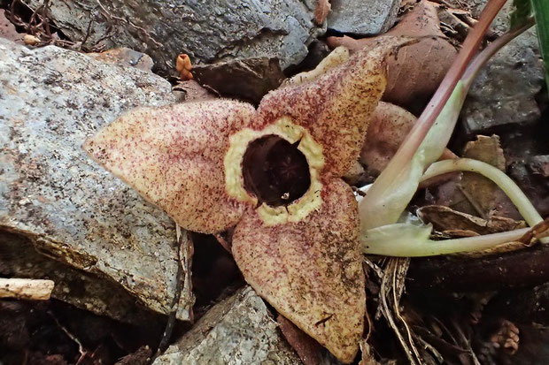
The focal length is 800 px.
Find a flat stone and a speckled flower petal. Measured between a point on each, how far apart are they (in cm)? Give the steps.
Flat stone: at (233, 336), depth ≈ 13.4 cm
Speckled flower petal: at (311, 269), depth ≈ 13.6 cm
Difference in the image plane ≈ 1.7 cm
Depth difference = 13.6 - 13.4 = 0.2 cm
Distance = √(difference in the image plane² + depth difference²) = √(1.7² + 0.2²) = 1.7 cm
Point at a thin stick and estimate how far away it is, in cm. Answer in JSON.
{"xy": [175, 296], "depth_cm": 13.8}
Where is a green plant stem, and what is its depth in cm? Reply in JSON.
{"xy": [430, 245], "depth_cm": 13.9}
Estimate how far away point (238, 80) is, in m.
0.16
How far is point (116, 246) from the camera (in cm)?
13.8
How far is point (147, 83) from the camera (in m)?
0.16
